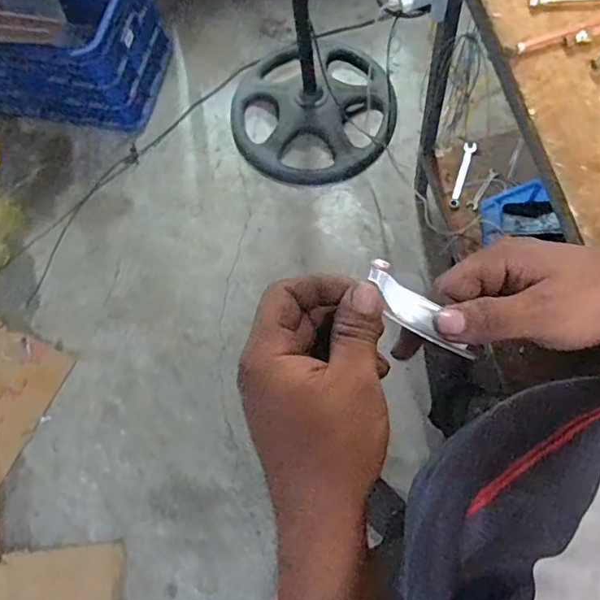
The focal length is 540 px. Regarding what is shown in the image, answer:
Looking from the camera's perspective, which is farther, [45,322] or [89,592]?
[45,322]

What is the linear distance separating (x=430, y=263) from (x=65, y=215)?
1.05 metres

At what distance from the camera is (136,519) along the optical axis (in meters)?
1.32

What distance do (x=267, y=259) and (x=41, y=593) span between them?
989mm

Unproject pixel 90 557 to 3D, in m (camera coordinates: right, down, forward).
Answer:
(-0.493, 0.610, 1.299)

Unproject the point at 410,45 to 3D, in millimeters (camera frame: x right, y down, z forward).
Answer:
(333, -759, 1626)

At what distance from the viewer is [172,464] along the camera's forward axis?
1376 mm

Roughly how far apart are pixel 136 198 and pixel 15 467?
0.79 metres

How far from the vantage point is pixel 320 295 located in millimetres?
283

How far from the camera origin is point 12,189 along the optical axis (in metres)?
1.69

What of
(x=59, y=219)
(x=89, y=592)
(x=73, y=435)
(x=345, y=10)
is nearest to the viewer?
(x=89, y=592)

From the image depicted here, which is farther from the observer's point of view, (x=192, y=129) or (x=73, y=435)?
(x=192, y=129)

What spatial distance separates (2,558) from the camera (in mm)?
1329

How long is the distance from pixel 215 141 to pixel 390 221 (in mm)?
567

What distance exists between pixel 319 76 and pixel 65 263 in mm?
878

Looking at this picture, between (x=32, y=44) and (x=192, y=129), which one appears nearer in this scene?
(x=32, y=44)

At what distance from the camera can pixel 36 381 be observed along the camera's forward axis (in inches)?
59.06

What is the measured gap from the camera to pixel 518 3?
672 mm

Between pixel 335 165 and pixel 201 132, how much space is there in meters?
0.42

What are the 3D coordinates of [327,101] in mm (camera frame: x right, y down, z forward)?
(80, -562, 1550)

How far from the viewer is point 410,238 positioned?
5.004ft

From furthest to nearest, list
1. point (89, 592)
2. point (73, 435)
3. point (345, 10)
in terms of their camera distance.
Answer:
1. point (345, 10)
2. point (73, 435)
3. point (89, 592)

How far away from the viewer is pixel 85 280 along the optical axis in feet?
5.07
